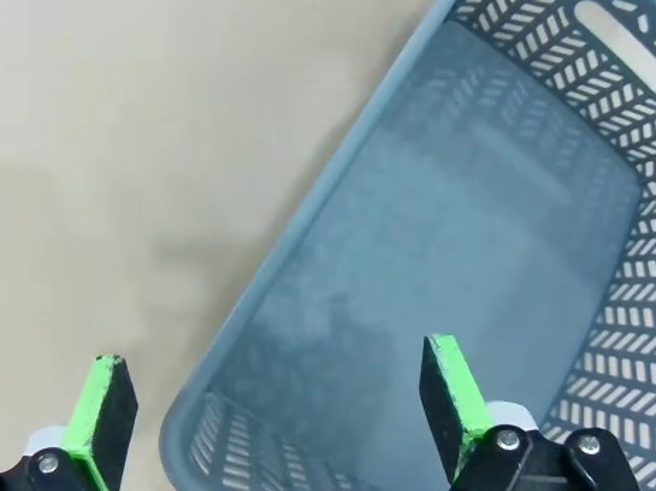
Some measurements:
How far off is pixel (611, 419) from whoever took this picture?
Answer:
Somewhere near 0.251 m.
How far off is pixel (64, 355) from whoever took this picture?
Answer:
Somewhere near 0.254 m.
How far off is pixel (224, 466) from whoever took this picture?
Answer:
Somewhere near 0.178 m.
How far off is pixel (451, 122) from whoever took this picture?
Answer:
Somewhere near 0.306 m.
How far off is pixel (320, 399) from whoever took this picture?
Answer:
Somewhere near 0.277 m.
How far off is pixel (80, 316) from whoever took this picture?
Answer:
Somewhere near 0.258 m.
